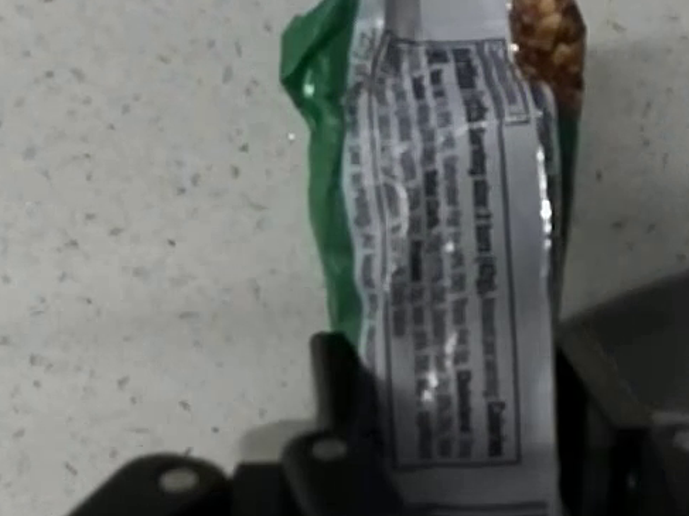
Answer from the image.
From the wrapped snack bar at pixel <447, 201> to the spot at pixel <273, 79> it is 0.084 m.
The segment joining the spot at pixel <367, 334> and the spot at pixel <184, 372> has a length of 0.094 m.
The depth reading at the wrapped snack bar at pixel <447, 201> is 0.156 m.
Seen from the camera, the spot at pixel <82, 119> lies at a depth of 0.226 m.
